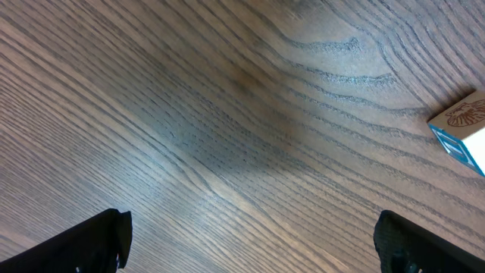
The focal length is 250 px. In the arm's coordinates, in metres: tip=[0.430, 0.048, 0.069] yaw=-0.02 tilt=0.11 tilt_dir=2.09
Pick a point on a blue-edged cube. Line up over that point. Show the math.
Blue-edged cube: at (457, 126)
Spot straight below the gripper: (247, 148)
Offset right in the picture: about 0.111 m
Offset up in the picture: about 0.026 m
Picture right, in the arm's axes = (cos(yaw), sin(yaw)) = (cos(-0.02), sin(-0.02)) = (1.000, -0.020)
Picture up, in the arm's axes = (-sin(yaw), cos(yaw)) = (0.020, 1.000)
Move = offset right * picture right + offset up * picture up = 0.111 * (1.000, -0.020) + 0.026 * (0.020, 1.000) = (0.112, 0.024) m
Target = tip + move = (0.430, 0.048) + (0.112, 0.024) = (0.542, 0.072) m
Length of the move = sqrt(0.112^2 + 0.024^2) = 0.115 m
Lined up to begin with (within 0.02 m)? 0.115 >= 0.02, so no
